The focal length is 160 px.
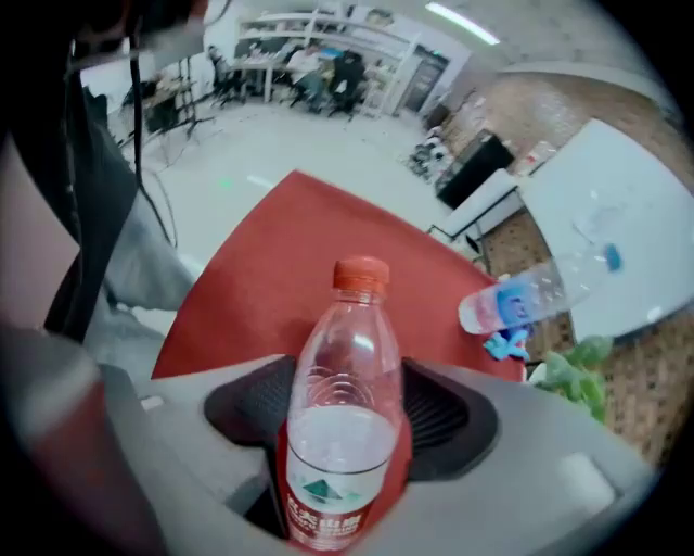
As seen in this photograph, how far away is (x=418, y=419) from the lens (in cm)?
7.6

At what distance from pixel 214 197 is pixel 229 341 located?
148.5cm

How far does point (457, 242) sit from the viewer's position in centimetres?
154.7

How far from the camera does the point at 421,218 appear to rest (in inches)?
62.92

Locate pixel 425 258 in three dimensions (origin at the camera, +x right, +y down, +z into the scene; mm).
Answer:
(124, -27, 244)

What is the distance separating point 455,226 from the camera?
1.516 m

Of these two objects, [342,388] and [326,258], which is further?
[326,258]

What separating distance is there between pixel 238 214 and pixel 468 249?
2074 millimetres

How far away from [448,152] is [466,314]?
3090mm

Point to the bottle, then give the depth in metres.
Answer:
(349, 352), 0.086 metres

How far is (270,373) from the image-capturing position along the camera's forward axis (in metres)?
0.075

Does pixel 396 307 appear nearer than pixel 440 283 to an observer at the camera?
Yes

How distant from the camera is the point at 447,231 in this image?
1.616 meters

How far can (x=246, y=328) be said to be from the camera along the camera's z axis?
0.467 ft

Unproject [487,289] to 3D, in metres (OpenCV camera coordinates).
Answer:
(0.205, 0.019, 0.197)

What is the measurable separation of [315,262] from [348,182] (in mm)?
1549

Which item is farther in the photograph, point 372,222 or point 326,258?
point 372,222

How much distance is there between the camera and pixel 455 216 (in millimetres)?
1540
